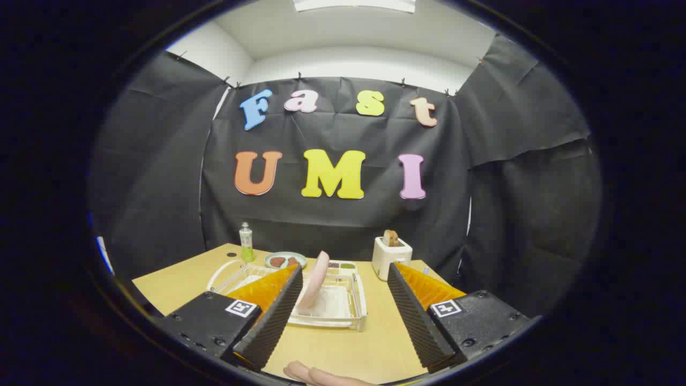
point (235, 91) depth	34.9 inches
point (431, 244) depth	36.5 inches
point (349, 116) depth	38.0 inches
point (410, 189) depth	37.4 inches
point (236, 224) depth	35.1 inches
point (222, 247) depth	30.4 inches
